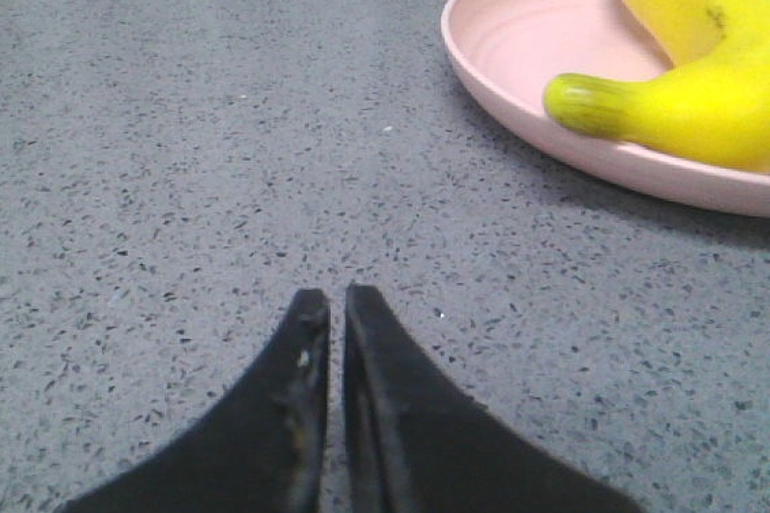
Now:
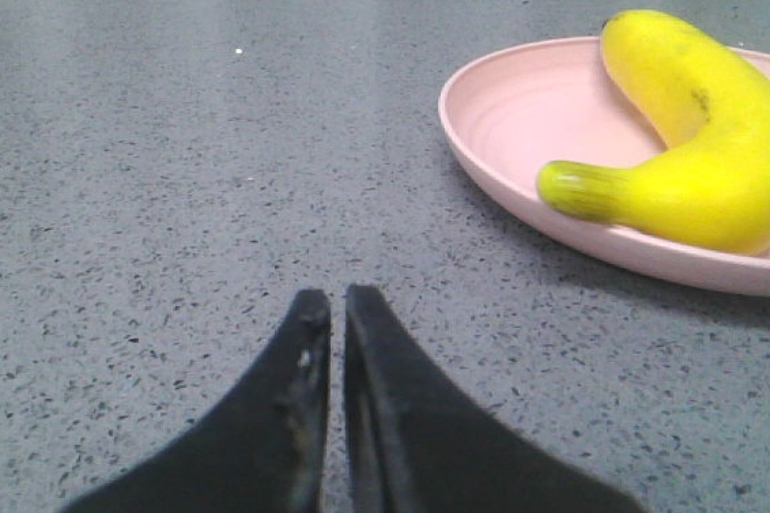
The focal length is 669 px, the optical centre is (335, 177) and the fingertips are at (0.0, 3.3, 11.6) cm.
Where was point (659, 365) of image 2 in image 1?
[661, 284]
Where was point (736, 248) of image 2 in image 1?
[748, 165]
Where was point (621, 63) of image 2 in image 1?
out of view
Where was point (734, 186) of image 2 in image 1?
[750, 101]
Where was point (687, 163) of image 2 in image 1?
[702, 78]
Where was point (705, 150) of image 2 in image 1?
[720, 65]
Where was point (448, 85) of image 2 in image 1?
[451, 2]
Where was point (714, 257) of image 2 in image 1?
[724, 175]
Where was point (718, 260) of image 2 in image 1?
[728, 178]
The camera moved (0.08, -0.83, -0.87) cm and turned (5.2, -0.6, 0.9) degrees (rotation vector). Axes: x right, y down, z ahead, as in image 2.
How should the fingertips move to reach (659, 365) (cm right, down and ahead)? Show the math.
In image 1: (661, 284)
Lens distortion: small
Without the rotation = (661, 284) rotated by (-5.2, 0.6, -0.9) degrees = (678, 343)
Parallax in y = 343 - 365 = -22 px
Pixels from centre = 343 - 177 = 166 px
Depth = (focal length · move down - pixels from centre · move ahead) / parallax = (669 · (-0.83) - 166 · (-0.87)) / (-22) = (-555.27 - (-144.42)) / (-22) = -410.85 / (-22) = 18.7 cm
Right of the camera ≈ 8.9 cm
Down from the camera ≈ 5.2 cm
From the fingertips = (right, down, depth) - fingertips = (8.9, 5.2, 18.7) - (0.0, 3.3, 11.6) = (8.9, 1.9, 7.1) cm
Between the fingers? no
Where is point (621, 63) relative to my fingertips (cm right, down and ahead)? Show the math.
In image 1: out of view, so can't triangulate
Depth ≈ 31.5 cm
Right of the camera ≈ 13.3 cm
Down from the camera ≈ -5.3 cm
From the fingertips = (right, down, depth) - fingertips = (13.3, -5.3, 31.5) - (0.0, 3.3, 11.6) = (13.3, -8.6, 19.9) cm
Between the fingers? no
